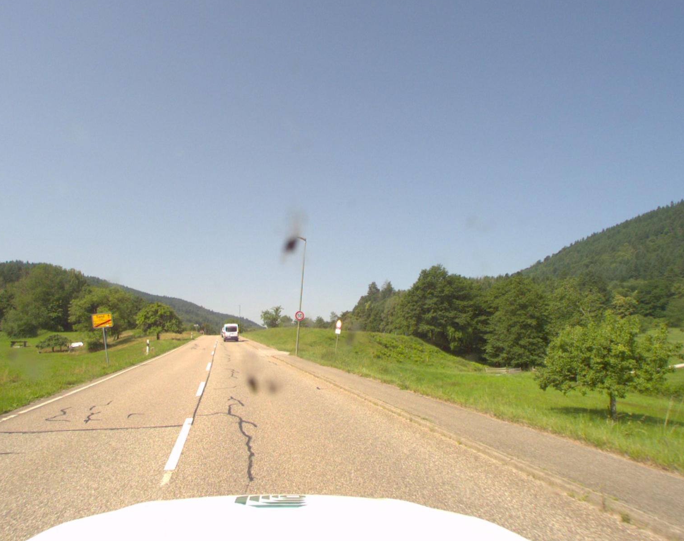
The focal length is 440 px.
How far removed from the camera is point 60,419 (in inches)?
282

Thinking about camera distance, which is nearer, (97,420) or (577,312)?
(97,420)

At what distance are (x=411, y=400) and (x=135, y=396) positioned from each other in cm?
650

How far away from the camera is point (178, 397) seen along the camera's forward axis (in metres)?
9.65

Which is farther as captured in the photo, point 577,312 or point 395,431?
point 577,312

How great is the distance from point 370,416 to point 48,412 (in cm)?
632

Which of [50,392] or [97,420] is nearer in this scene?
[97,420]

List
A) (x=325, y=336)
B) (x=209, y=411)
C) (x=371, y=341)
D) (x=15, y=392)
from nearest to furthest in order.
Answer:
(x=209, y=411) → (x=15, y=392) → (x=325, y=336) → (x=371, y=341)

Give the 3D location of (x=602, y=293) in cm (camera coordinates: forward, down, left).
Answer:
(6086, 328, -3139)

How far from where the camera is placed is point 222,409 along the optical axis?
319 inches

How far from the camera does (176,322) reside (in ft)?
210

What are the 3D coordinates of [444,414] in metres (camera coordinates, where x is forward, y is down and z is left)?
(7.77, 2.48, -1.72)

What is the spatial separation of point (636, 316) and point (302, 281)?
1723 centimetres

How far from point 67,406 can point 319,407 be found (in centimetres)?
554

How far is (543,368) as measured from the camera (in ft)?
80.3

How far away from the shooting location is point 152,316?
64.3 metres

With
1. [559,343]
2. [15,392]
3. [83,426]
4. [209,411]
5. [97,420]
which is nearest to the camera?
[83,426]

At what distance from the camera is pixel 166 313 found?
64000 millimetres

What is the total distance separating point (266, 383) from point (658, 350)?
18360 millimetres

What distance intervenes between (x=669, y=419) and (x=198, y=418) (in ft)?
87.3

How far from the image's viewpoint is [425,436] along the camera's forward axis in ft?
20.8

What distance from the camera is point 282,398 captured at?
9.69 meters

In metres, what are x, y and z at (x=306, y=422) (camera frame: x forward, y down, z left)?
(7.07, 2.50, 0.63)
